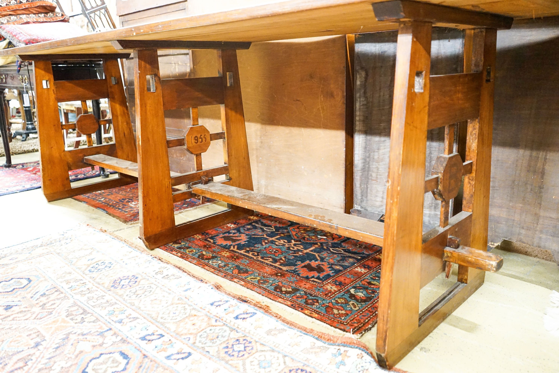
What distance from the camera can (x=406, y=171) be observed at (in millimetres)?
1091

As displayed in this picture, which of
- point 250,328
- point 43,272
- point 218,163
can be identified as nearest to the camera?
point 250,328

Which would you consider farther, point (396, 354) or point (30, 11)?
point (30, 11)

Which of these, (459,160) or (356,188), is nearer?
(459,160)

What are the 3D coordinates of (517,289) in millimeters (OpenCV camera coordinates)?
(874, 379, 1553)

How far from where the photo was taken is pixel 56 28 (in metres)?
3.26

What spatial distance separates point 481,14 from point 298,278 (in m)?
1.10

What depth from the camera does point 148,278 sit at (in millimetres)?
1698

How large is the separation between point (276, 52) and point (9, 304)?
1.68m

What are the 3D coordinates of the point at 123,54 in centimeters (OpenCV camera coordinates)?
(-106, -90, 288)

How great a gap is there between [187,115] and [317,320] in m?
2.06

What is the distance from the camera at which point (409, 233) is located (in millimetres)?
1157

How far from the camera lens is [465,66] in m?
1.41

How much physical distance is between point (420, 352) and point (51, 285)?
1.37 m

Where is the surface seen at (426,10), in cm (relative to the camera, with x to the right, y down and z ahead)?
(35, -42, 101)

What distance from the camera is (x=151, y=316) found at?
1.43 meters

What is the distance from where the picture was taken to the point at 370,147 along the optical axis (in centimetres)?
206

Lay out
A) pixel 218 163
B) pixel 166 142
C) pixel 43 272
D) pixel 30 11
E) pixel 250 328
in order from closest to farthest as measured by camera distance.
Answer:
pixel 250 328 < pixel 43 272 < pixel 166 142 < pixel 218 163 < pixel 30 11

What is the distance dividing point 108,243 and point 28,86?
181cm

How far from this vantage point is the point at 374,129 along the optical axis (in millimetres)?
2021

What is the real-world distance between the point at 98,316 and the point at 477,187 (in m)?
1.36

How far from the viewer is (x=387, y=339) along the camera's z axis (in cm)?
112

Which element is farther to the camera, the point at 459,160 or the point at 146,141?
the point at 146,141
